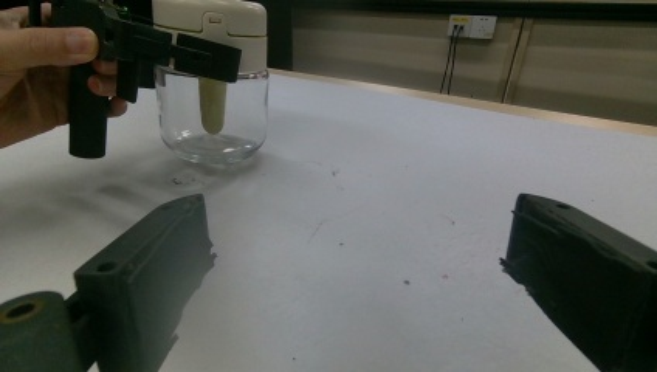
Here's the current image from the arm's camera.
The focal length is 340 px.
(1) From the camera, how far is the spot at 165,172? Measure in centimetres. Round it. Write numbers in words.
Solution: Twenty-nine centimetres
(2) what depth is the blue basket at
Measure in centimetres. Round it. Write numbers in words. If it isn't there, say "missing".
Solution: missing
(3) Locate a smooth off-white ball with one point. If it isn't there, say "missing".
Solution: missing
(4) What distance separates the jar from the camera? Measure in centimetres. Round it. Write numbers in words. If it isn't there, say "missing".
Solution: Twenty-five centimetres
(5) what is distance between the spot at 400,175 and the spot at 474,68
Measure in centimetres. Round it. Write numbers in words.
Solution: One hundred thirty-six centimetres
